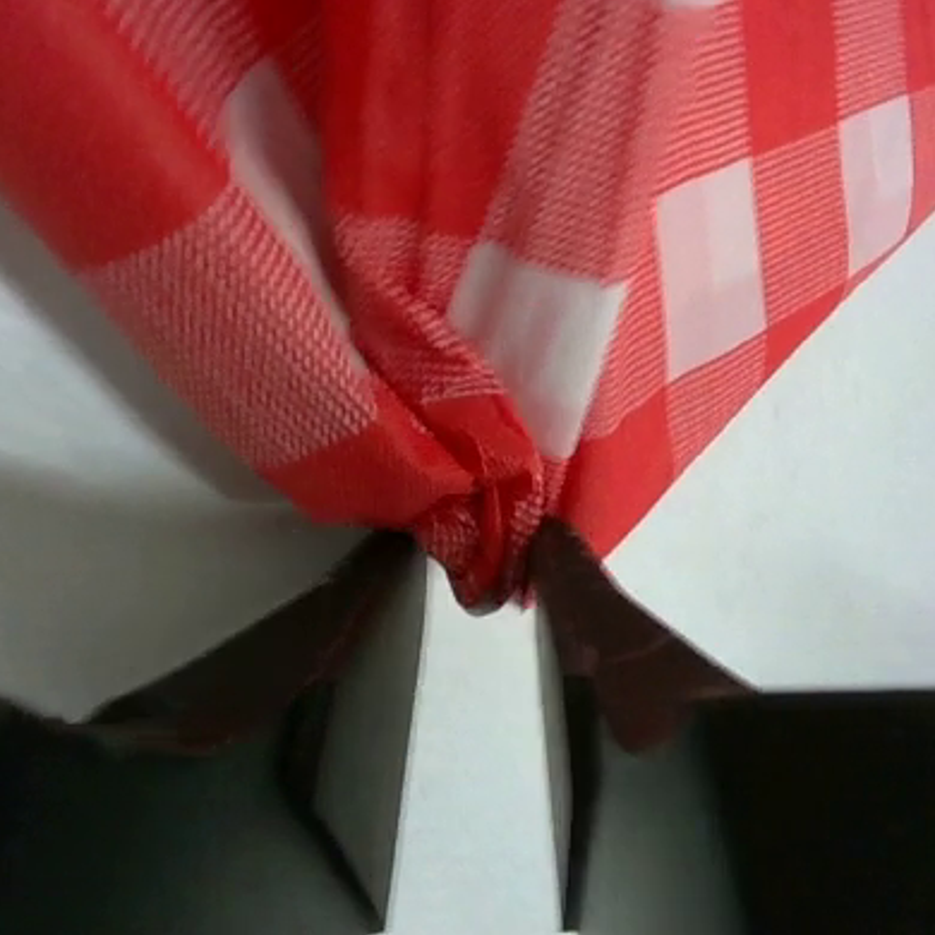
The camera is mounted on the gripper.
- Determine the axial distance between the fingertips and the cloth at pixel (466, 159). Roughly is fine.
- Roughly 2 centimeters ahead of the tips.
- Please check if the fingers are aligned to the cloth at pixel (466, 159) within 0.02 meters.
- no
